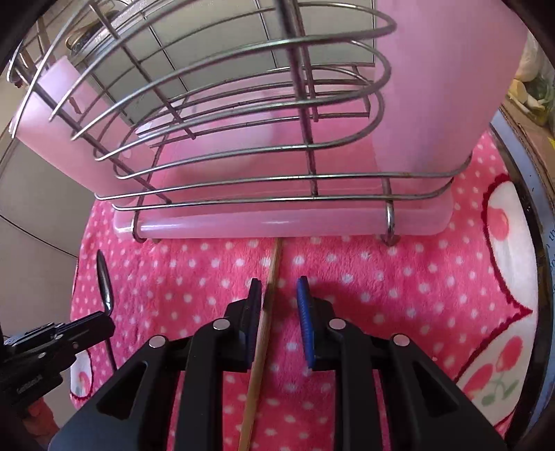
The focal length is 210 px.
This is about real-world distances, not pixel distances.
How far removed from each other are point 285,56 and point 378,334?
34.79 inches

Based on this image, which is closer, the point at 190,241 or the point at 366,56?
the point at 190,241

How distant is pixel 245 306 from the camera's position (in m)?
0.095

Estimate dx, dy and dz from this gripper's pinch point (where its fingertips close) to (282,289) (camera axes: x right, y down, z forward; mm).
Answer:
(1, 2, 4)

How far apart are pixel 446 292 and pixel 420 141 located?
0.103 m

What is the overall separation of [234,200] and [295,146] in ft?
0.170

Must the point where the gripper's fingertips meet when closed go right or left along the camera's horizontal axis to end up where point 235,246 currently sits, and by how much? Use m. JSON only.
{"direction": "left", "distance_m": 0.032}

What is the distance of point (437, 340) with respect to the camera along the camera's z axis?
0.095 m

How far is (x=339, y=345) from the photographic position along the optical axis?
70 mm

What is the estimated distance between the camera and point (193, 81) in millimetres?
686

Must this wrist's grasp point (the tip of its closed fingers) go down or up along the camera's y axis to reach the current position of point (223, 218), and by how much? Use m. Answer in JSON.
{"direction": "up", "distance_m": 0.043}

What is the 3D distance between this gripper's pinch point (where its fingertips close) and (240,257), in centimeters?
3.7

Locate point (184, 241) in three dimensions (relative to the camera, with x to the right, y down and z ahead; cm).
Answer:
(-7.8, 1.0, 16.4)

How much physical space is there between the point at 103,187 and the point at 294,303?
0.161 meters

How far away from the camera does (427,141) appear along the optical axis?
0.064m

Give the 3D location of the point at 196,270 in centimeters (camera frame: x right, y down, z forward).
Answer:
(-6.3, 3.2, 15.2)

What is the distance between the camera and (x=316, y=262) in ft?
0.445

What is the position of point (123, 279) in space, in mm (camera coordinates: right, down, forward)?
(-151, 49, 164)

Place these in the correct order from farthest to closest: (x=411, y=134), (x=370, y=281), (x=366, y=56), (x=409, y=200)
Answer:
(x=366, y=56), (x=370, y=281), (x=409, y=200), (x=411, y=134)

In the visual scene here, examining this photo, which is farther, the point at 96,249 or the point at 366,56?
the point at 366,56

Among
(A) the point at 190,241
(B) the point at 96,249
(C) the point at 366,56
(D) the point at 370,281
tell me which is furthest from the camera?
(C) the point at 366,56

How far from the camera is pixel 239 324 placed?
0.083m

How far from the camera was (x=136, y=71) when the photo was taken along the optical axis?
1.848 ft

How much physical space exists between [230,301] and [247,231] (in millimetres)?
51

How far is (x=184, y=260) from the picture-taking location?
6.22 inches

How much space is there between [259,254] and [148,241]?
11.5 centimetres

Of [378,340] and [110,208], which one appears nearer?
[378,340]
